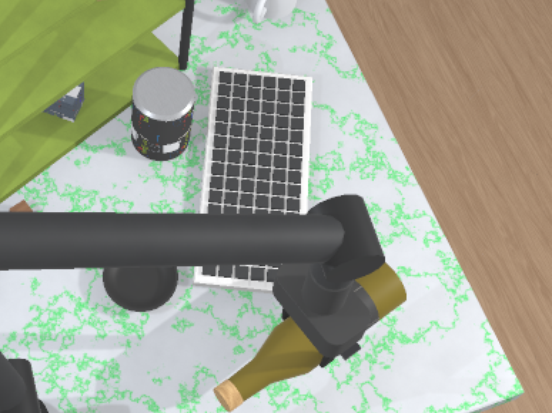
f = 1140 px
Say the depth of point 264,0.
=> Approximately 146 cm
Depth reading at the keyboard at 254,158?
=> Approximately 141 cm
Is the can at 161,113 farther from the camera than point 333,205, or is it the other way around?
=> The can at 161,113
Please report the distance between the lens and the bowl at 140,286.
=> Approximately 133 cm
